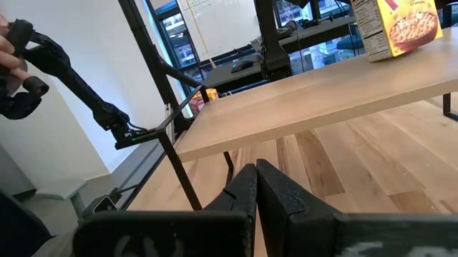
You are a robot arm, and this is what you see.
The separation between the fingertips and the box at pixel column 398, row 22 measures 270mm.
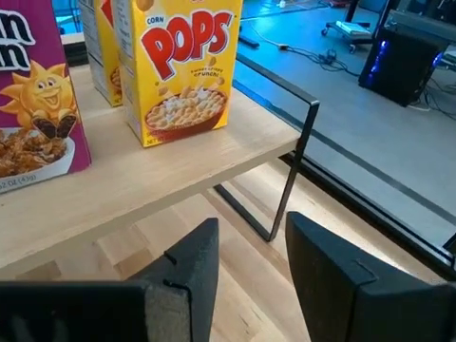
The separation between the fingertips and the yellow box at pixel column 98, row 17 measures 194mm.
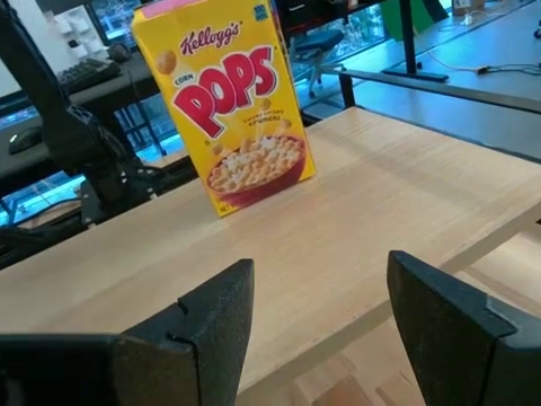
The separation between the fingertips and the box at pixel column 209, row 40 measures 141mm.
